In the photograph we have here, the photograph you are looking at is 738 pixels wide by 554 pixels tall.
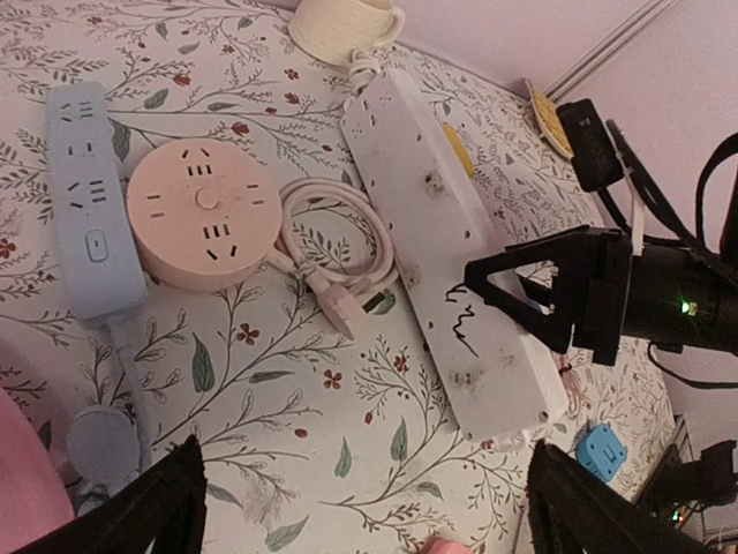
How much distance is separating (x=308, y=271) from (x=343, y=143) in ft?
0.490

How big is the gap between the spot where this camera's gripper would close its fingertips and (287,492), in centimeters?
14.2

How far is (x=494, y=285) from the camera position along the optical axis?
0.762ft

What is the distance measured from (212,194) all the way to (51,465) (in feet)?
0.582

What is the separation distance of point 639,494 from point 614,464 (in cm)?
15.2

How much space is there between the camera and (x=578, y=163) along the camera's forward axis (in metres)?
0.191

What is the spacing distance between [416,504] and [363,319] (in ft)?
0.457

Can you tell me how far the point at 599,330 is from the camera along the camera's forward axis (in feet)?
0.581

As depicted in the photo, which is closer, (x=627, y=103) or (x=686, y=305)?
(x=686, y=305)

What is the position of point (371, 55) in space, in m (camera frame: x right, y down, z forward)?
(0.007, -0.239, 0.392)

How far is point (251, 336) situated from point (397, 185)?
0.163 meters

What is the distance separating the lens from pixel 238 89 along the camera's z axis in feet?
1.036

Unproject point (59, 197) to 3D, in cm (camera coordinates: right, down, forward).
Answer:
(-17.1, -4.1, 17.1)

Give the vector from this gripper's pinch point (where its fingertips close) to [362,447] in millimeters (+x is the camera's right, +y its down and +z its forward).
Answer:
(-2, 63, 147)

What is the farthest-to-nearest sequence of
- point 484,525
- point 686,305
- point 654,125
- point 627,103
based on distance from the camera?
point 627,103
point 654,125
point 484,525
point 686,305

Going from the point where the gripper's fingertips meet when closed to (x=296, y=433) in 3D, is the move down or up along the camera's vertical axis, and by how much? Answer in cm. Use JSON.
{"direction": "down", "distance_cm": 4.6}

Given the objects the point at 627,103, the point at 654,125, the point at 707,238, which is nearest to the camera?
the point at 707,238

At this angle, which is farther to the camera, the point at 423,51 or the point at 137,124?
the point at 423,51

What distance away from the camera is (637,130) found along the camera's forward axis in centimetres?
62.3

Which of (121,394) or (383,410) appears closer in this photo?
(121,394)

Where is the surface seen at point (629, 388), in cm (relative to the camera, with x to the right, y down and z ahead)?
(38.2, 16.8, 46.5)

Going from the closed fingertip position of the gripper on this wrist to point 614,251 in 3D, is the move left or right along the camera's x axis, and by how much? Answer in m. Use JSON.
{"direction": "right", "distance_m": 0.125}

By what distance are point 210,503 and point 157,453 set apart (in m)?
0.040

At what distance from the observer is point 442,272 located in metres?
0.279

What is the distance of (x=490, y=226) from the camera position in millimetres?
263

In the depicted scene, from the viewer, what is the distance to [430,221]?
0.284 m

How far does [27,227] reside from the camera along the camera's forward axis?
180mm
